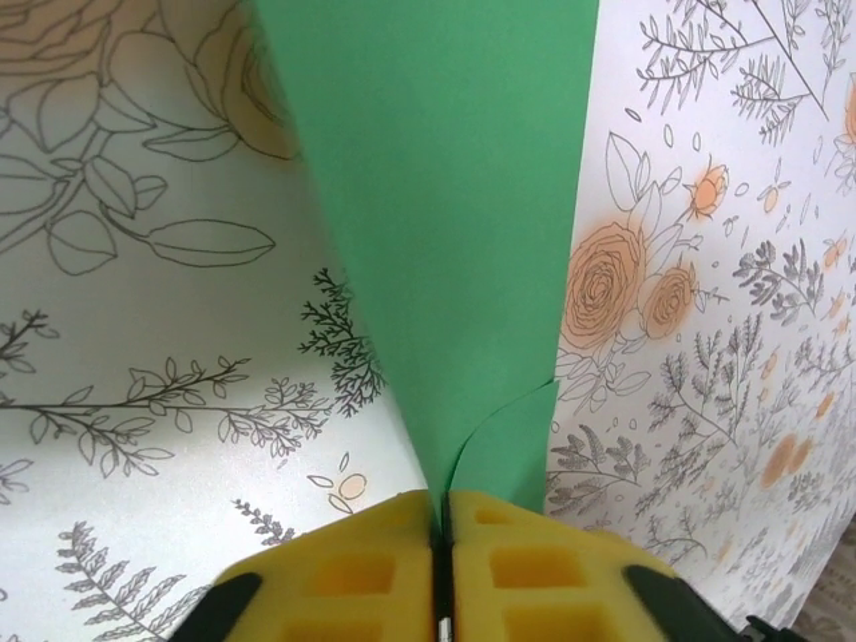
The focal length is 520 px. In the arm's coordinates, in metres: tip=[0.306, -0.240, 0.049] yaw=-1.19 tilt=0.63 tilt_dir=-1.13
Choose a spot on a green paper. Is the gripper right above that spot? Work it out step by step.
Green paper: pixel (438, 110)
Going straight down, the gripper lands at: (351, 423)
Offset right in the image ≈ 0.022 m
Offset up in the image ≈ 0.066 m
Image right, in the arm's axes = (cos(yaw), sin(yaw)) = (cos(-1.19), sin(-1.19)) = (0.372, -0.928)
Image up, in the arm's axes = (-sin(yaw), cos(yaw)) = (0.928, 0.372)
Move = offset right · image right + offset up · image up = 0.022 · (0.372, -0.928) + 0.066 · (0.928, 0.372) = (0.069, 0.004) m
Goal = tip + move = (0.306, -0.240) + (0.069, 0.004) = (0.375, -0.236) m
Distance to move = √(0.069² + 0.004²) = 0.069 m
Lined up (within 0.02 m)? 0.069 ≥ 0.02, so no
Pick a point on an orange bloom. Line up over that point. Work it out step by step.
Orange bloom: pixel (607, 264)
Going straight down, the gripper lands at: (351, 423)
Offset right in the image ≈ 0.085 m
Offset up in the image ≈ 0.022 m
Image right, in the arm's axes = (cos(yaw), sin(yaw)) = (cos(-1.19), sin(-1.19)) = (0.372, -0.928)
Image up, in the arm's axes = (-sin(yaw), cos(yaw)) = (0.928, 0.372)
Move = offset right · image right + offset up · image up = 0.085 · (0.372, -0.928) + 0.022 · (0.928, 0.372) = (0.052, -0.071) m
Goal = tip + move = (0.306, -0.240) + (0.052, -0.071) = (0.358, -0.311) m
Distance to move = √(0.052² + (-0.071)²) = 0.088 m
Already lined up (within 0.02 m)? 0.088 ≥ 0.02, so no
